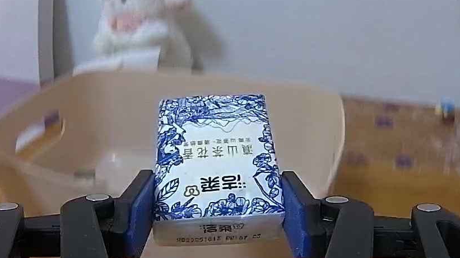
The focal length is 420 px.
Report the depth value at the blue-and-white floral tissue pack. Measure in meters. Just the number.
0.138
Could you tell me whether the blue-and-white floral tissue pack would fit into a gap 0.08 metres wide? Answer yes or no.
yes
